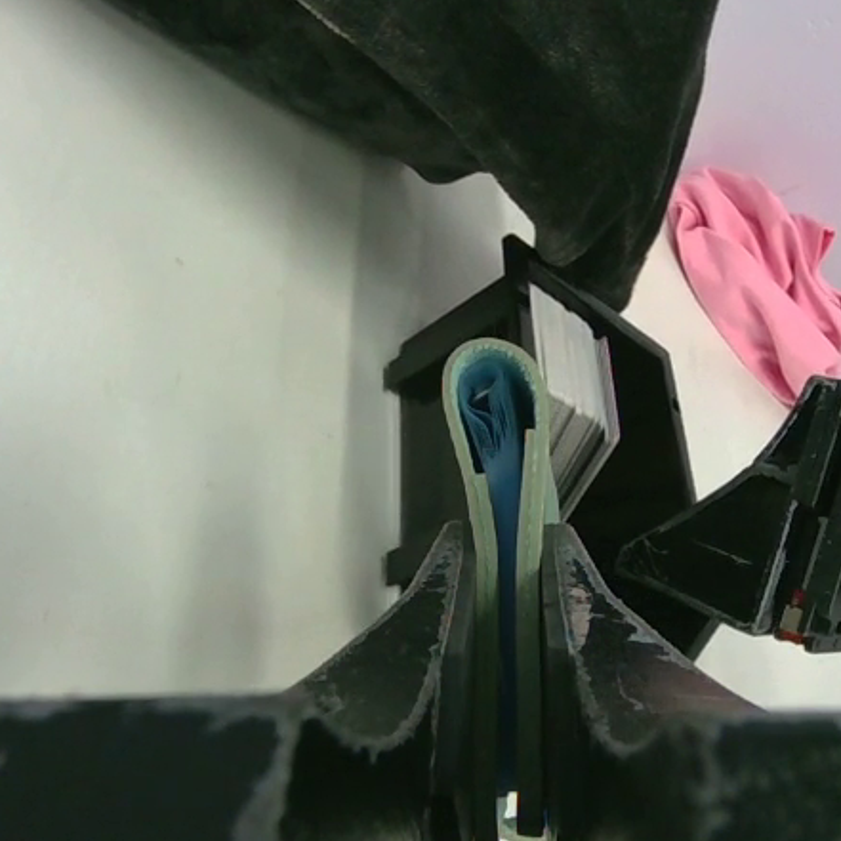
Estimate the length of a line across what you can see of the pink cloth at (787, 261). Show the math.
Actual size ≈ 13.6 cm
Edge pixels: (706, 309), (832, 235)
Size in the image = √((832 - 706)² + (309 - 235)²) = 146 px
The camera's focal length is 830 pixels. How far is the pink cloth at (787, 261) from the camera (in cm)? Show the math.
Depth = focal length × actual size / size in the image = 830 × 13.6 / 146 = 77.3 cm
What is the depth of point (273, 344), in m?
0.32
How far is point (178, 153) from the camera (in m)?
0.31
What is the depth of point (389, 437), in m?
0.35
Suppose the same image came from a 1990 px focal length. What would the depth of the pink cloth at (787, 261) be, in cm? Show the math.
Depth = focal length × actual size / size in the image = 1990 × 13.6 / 146 = 185.4 cm
